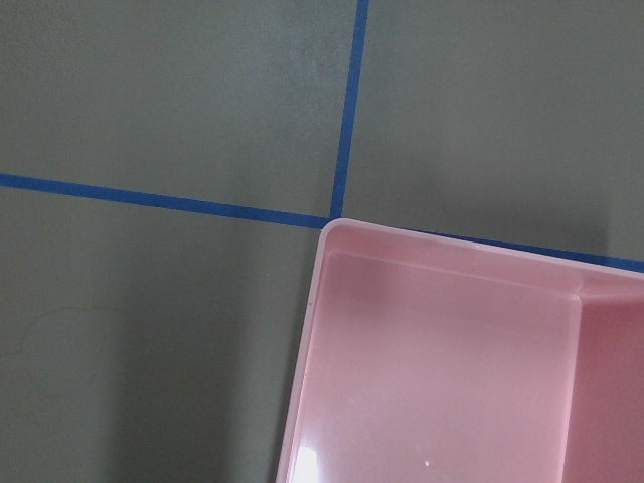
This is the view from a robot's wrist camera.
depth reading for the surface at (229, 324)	37.5 cm
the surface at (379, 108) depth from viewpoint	40.1 cm
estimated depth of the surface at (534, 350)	38.7 cm
